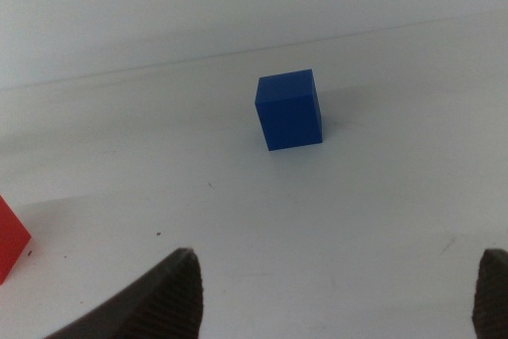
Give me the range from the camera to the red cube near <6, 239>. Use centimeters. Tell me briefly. The red cube near <6, 239> is at a depth of 34.9 centimeters.
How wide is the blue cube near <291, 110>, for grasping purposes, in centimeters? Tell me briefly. Edge to edge, the blue cube near <291, 110> spans 5.4 centimeters.
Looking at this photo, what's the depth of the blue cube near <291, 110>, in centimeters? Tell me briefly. The estimated depth of the blue cube near <291, 110> from the camera is 39.8 centimeters.
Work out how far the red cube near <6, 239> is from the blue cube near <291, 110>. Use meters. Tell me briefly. The red cube near <6, 239> and the blue cube near <291, 110> are 0.244 meters apart.
